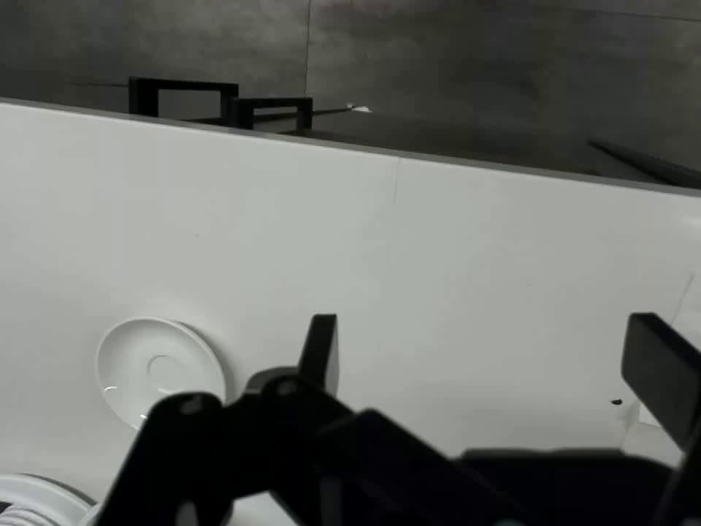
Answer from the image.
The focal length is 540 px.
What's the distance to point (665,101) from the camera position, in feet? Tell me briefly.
Around 4.6 feet.
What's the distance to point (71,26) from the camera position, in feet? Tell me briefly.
Around 6.0 feet.
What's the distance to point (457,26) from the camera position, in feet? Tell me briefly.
Around 4.9 feet.
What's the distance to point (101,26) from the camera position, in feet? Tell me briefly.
Around 5.9 feet.
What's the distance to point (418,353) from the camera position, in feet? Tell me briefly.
Around 1.4 feet.
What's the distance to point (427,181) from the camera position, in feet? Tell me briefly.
Around 1.2 feet.
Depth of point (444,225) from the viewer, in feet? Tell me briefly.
The depth is 1.3 feet.
